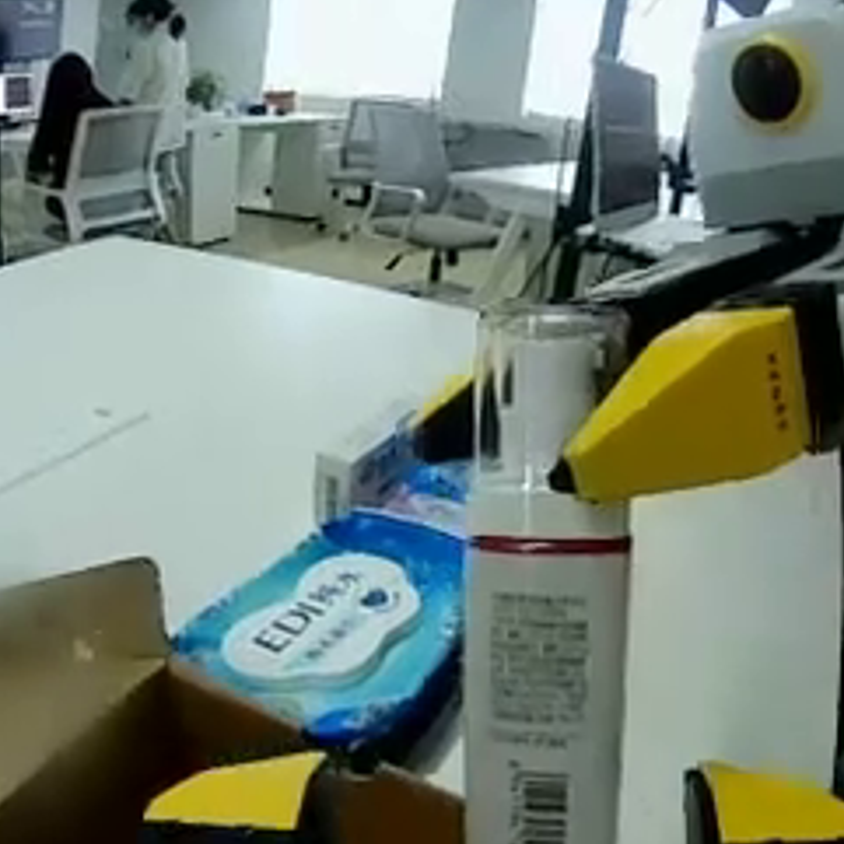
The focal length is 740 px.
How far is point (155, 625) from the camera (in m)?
0.244
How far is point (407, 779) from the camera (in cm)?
21.0
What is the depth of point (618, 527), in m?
0.121
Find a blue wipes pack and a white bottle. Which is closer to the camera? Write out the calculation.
Blue wipes pack: at (344, 635), depth ≈ 33.1 cm
White bottle: at (544, 565), depth ≈ 11.9 cm
Comparison: 11.9 < 33.1
Closer to the camera: white bottle
